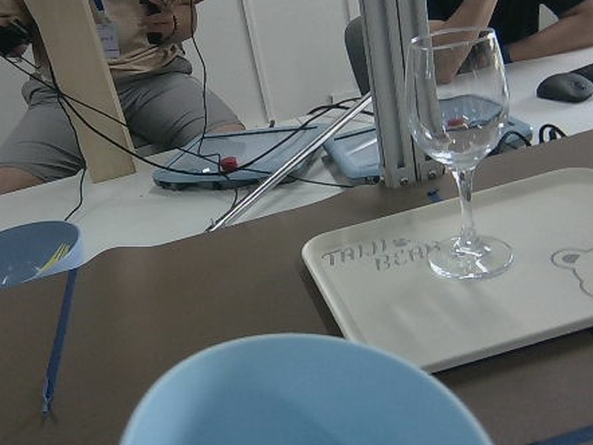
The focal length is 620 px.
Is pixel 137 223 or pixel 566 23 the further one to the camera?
pixel 566 23

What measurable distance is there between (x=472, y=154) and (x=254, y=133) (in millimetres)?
791

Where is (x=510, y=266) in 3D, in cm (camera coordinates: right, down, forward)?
(17.6, 3.6, 53.4)

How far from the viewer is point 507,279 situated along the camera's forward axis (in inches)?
20.37

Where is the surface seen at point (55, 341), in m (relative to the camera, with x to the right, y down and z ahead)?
(-0.219, 0.108, 0.556)

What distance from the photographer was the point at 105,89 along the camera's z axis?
3.879 feet

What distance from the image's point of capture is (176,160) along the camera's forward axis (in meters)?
1.186

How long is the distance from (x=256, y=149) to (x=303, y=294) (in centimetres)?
63.5

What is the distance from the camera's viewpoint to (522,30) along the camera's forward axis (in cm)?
151.4

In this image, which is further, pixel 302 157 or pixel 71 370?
pixel 302 157

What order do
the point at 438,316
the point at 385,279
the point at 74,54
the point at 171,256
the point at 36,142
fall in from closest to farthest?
the point at 438,316
the point at 385,279
the point at 171,256
the point at 74,54
the point at 36,142

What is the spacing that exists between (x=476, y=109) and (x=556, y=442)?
0.755ft

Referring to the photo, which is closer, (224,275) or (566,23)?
(224,275)

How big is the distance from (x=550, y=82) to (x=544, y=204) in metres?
0.665

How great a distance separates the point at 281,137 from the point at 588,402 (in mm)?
865

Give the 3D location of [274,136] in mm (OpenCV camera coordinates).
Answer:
(-43, -168, 1204)

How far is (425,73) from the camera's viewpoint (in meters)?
0.466

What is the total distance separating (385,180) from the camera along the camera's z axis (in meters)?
0.711

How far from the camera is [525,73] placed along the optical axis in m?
1.391

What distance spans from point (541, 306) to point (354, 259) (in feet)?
0.552

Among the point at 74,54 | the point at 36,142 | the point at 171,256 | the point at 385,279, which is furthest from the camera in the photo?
the point at 36,142

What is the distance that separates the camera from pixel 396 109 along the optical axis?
2.217 ft

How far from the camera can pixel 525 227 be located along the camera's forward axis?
1.916 ft
